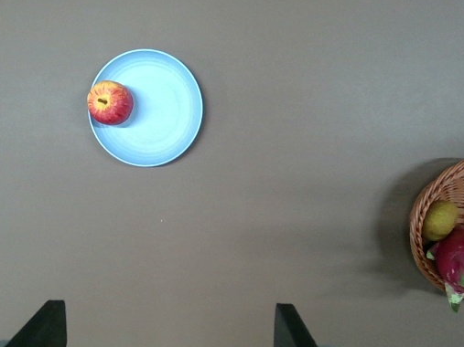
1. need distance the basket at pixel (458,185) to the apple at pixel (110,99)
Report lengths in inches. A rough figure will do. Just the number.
23
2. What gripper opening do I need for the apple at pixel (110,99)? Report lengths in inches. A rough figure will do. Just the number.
3
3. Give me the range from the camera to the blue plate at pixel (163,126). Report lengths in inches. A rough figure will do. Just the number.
25
